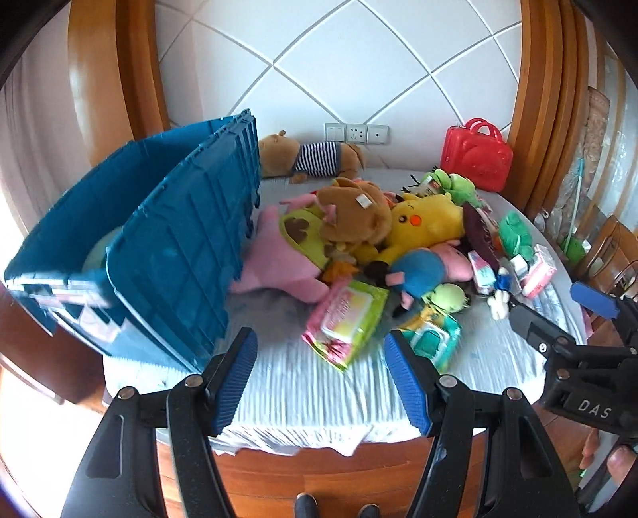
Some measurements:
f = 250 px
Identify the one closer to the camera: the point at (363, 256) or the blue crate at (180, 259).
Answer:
The blue crate at (180, 259), by the look of it.
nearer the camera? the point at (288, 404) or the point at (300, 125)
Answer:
Should be the point at (288, 404).
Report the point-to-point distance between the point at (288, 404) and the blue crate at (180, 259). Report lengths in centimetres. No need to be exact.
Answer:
27 cm or so.
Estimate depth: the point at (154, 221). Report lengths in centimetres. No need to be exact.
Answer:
About 19 cm.
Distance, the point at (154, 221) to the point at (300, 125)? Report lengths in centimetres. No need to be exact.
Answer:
Approximately 81 cm.
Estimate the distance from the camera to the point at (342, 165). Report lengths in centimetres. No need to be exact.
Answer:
The camera is 80 cm from the point at (342, 165).
